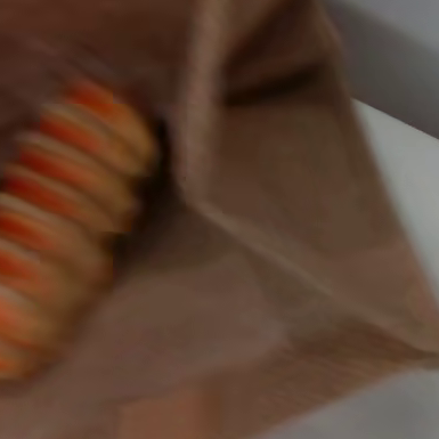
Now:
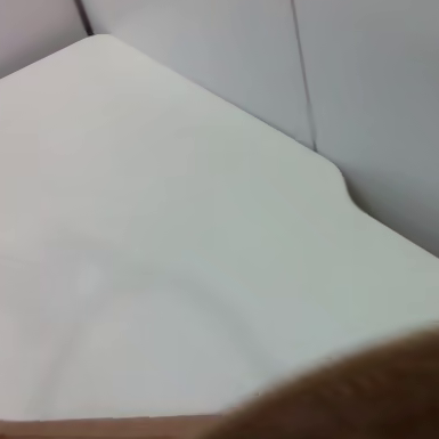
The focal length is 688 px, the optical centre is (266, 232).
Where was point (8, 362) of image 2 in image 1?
out of view
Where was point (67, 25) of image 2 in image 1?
out of view
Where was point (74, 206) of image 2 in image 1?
out of view
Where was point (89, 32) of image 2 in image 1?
out of view
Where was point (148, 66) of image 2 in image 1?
out of view
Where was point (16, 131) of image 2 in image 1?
out of view
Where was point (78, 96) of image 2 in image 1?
out of view
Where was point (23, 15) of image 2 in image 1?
out of view
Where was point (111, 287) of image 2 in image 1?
out of view
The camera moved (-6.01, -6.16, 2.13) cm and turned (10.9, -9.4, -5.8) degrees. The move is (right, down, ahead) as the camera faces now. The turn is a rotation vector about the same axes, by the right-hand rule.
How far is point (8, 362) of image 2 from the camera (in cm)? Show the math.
Match in image 1: out of view, so can't triangulate
Depth ≈ 44.2 cm
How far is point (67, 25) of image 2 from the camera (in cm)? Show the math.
Match in image 1: out of view, so can't triangulate
Depth ≈ 81.8 cm
